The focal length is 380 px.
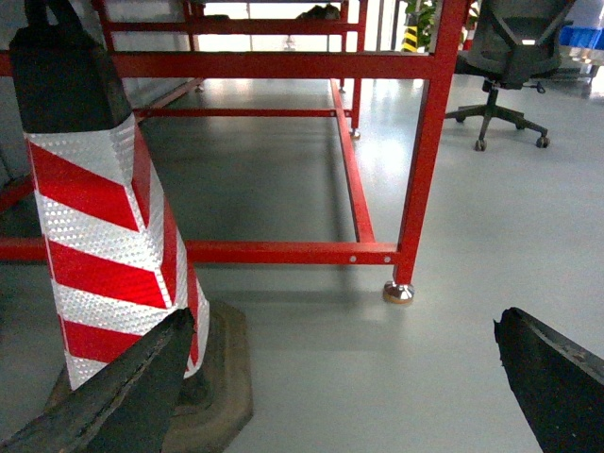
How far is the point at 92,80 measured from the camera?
0.44 m

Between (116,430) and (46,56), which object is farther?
(46,56)

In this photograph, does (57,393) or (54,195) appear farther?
(57,393)

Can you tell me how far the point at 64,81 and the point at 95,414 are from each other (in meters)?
0.49

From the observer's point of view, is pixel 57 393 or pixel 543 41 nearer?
pixel 57 393

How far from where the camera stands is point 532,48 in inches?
66.91

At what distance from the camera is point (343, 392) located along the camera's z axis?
0.72 meters

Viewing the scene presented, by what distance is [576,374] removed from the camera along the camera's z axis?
76mm

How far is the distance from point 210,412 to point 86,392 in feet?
2.18

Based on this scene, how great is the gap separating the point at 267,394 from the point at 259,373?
52 mm

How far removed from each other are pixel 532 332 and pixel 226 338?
2.509ft

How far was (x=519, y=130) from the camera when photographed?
7.151 feet

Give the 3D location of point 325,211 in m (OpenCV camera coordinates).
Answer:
(0.056, -0.079, 1.331)

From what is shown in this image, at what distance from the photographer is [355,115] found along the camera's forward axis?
1.96m

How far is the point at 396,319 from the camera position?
88.6cm

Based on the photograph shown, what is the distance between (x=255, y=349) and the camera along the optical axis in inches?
31.87

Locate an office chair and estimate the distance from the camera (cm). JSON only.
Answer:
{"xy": [510, 57], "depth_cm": 172.3}

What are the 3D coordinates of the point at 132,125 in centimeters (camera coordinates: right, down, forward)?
(-24.1, -14.9, 51.3)
